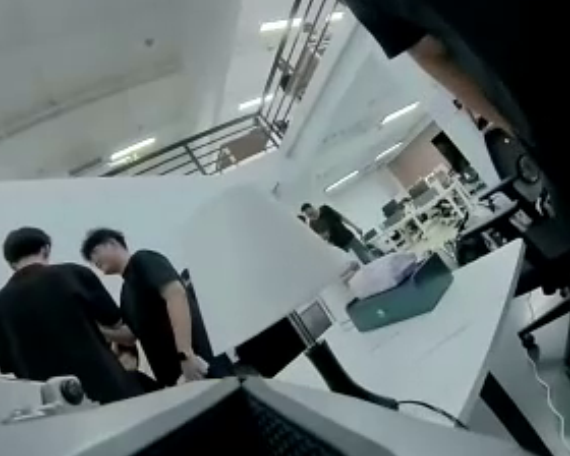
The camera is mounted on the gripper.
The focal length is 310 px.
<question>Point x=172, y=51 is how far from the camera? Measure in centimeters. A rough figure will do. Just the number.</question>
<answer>522</answer>
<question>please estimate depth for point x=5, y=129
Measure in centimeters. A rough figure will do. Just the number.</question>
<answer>416</answer>
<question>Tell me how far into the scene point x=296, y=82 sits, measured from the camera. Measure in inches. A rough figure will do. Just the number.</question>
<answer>172</answer>
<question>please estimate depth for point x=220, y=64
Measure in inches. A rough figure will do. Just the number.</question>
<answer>210</answer>
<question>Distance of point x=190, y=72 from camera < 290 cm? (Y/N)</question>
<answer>N</answer>
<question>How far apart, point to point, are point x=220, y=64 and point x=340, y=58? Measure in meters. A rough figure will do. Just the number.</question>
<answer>3.04</answer>
